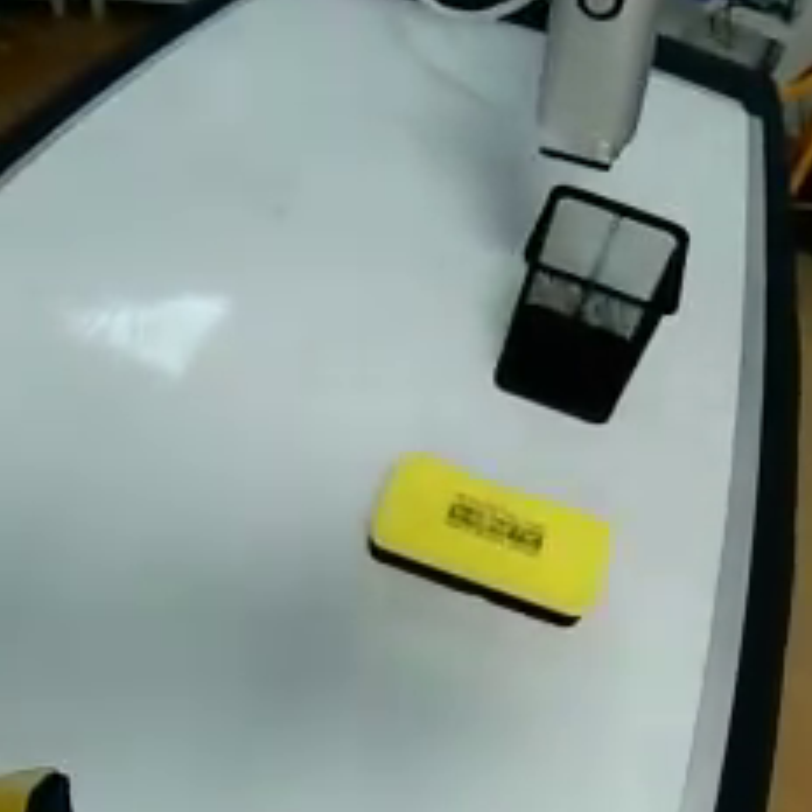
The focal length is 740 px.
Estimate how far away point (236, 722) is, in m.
0.294
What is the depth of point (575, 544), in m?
0.346
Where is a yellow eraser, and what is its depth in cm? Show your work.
Position in the image: (495, 540)
Edges: (378, 498), (602, 580)
Span in the image = sqrt((602 - 378)^2 + (580 - 498)^2) = 239 px
True span: about 11.1 cm
Depth = focal length * true span / span in the image = 740 * 11.1 / 239 = 34.4 cm
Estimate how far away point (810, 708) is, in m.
1.201
